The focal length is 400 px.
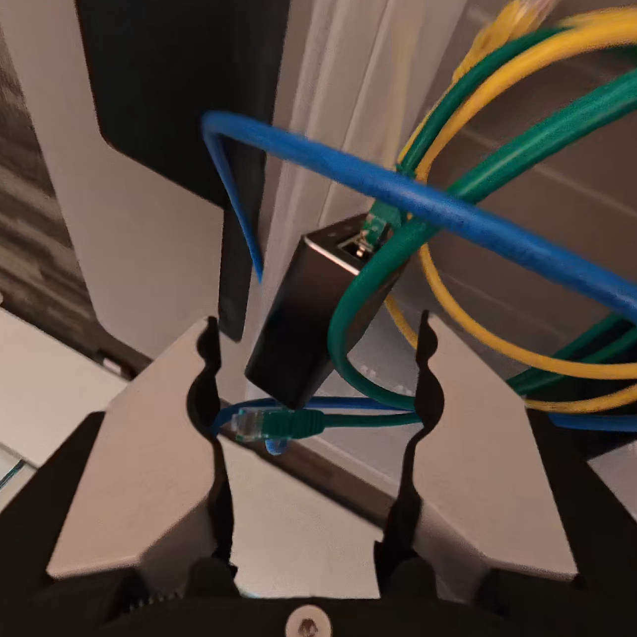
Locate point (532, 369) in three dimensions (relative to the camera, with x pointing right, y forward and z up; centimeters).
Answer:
(10.6, 19.5, -2.7)

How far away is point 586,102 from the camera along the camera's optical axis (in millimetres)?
75

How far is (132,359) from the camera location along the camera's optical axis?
252.5cm

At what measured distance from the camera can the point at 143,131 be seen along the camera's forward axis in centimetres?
25.8

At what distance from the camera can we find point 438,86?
0.173 m

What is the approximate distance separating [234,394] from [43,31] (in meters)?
0.327

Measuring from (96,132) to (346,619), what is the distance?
31.5cm

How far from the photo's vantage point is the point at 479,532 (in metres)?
0.062

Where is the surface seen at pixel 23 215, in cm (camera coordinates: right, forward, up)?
(-135.4, 189.8, 45.6)

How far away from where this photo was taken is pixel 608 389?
0.561 ft

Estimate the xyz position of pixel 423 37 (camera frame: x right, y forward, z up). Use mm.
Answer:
(40, 161, 104)

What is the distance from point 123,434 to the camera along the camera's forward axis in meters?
0.083

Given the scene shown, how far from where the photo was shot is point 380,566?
15.70 inches

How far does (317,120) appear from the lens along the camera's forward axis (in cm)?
9.8
